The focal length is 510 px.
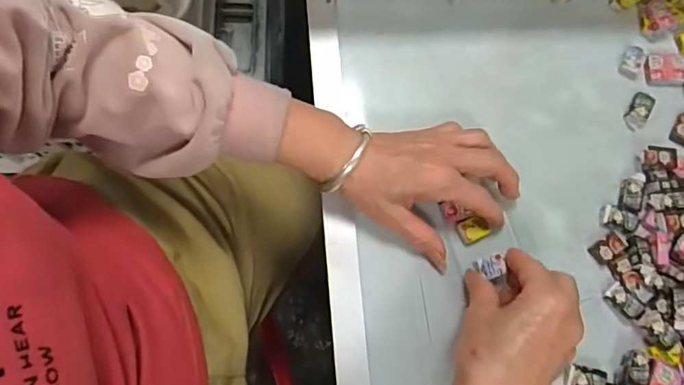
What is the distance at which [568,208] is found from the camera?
16.28 inches

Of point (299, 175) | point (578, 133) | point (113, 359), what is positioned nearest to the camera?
point (113, 359)

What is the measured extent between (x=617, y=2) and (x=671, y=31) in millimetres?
53

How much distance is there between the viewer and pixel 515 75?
44.0 cm

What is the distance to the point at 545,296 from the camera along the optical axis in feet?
1.003

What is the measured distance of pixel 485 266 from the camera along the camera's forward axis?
0.375 meters

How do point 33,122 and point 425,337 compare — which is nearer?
point 33,122

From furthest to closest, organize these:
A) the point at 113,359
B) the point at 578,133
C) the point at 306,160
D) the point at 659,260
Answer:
the point at 578,133, the point at 659,260, the point at 306,160, the point at 113,359

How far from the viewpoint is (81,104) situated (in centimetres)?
30.3

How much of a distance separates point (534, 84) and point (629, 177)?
10.9 centimetres

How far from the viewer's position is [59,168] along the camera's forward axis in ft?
1.378

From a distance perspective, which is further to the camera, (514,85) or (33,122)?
(514,85)

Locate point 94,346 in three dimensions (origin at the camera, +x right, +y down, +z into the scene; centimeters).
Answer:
(-12.9, 8.1, 26.5)

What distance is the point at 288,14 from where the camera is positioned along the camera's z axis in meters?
0.940

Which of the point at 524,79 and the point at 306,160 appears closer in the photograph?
the point at 306,160

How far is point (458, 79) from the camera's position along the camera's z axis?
1.421 ft

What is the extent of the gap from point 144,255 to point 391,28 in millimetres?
277

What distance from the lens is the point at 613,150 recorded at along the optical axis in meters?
0.426

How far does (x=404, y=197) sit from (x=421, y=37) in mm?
164

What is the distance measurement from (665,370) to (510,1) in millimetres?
328

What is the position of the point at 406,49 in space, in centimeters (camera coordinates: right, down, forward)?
(5.6, -12.3, 43.6)

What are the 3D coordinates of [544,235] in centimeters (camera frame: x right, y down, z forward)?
(16.3, 3.5, 40.9)

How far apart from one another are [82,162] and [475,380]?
13.92 inches
